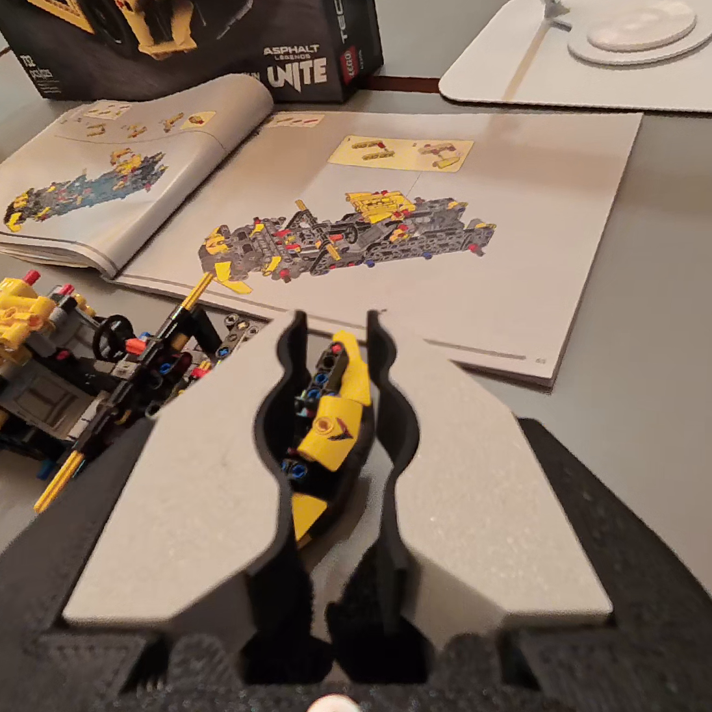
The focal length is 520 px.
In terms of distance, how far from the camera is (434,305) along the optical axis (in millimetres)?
249

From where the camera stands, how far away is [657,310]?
0.220 metres

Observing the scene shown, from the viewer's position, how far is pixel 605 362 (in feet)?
0.692

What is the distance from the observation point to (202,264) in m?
0.305

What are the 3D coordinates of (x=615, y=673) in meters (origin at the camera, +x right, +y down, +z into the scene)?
(0.029, 0.035, 0.057)

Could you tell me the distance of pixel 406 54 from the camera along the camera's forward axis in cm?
42.8

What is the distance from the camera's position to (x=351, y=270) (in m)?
0.278

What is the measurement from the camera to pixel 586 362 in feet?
0.698

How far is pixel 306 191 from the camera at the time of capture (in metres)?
0.332

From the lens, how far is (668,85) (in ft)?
1.022

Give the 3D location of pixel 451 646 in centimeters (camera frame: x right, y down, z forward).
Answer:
(1.1, 3.3, 5.9)
